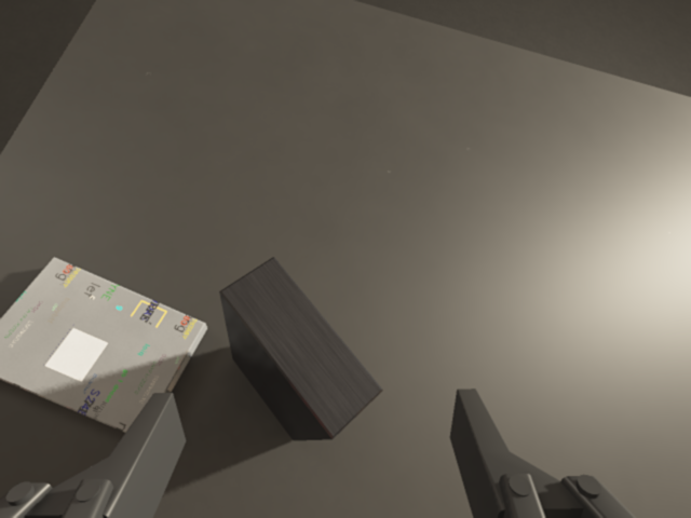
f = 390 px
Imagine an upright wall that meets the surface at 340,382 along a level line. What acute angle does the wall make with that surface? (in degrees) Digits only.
90
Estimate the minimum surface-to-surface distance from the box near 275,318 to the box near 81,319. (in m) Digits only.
0.026
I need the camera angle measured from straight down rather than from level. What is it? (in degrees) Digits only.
28
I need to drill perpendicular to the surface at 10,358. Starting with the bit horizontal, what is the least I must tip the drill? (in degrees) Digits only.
90
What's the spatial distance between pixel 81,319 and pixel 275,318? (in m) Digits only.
0.173
